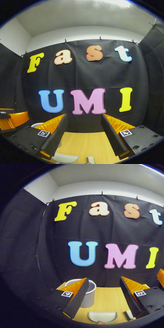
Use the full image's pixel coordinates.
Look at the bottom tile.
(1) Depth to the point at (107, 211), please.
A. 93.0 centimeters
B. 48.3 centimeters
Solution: B
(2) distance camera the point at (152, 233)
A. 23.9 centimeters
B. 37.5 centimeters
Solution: B
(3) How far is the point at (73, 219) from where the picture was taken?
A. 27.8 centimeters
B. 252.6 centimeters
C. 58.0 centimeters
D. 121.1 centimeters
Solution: C
